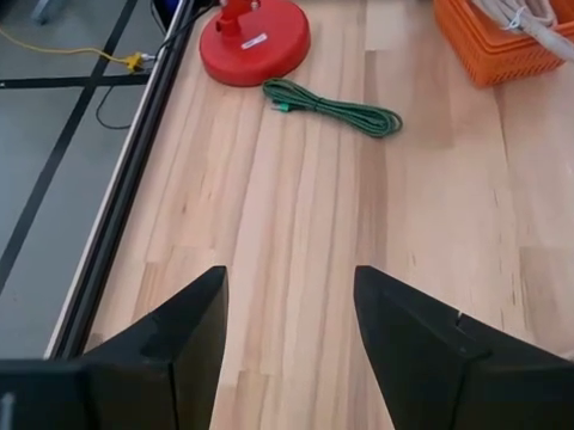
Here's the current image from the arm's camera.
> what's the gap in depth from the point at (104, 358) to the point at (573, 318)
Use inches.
about 10.3 inches
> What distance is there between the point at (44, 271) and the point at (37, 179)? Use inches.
about 18.5 inches
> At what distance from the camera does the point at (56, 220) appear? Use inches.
about 59.2 inches
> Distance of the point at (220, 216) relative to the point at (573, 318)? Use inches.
about 12.5 inches
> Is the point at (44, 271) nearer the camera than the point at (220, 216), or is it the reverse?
the point at (220, 216)
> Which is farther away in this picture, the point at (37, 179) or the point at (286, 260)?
the point at (37, 179)
